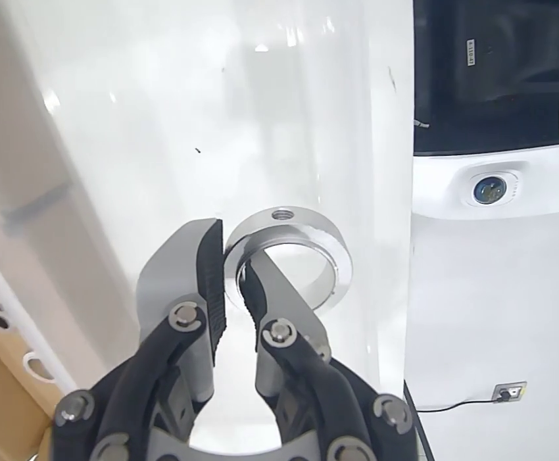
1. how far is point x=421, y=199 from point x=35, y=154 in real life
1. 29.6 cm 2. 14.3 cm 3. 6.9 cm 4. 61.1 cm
4
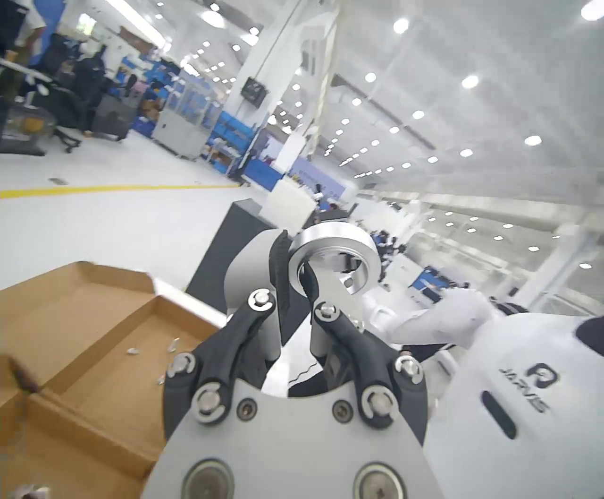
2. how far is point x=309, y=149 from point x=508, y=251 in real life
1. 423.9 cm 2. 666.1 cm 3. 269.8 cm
2
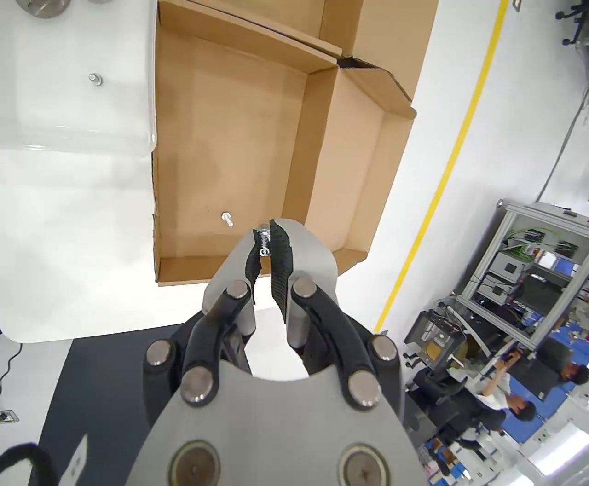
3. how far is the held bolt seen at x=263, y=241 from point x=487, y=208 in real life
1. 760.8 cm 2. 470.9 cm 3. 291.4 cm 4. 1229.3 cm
3
